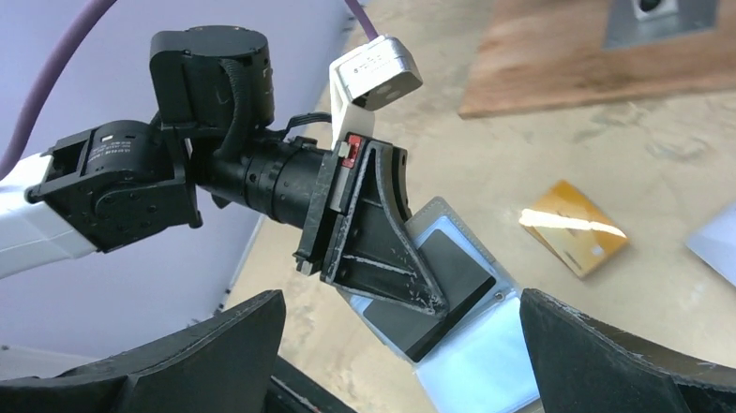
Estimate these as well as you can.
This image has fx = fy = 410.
What's the approach distance from the fingertips to the orange-yellow credit card at x=564, y=220?
~19.6 cm
side-to-side offset of the orange-yellow credit card at x=564, y=220 from fingertips
right: 15.8 cm
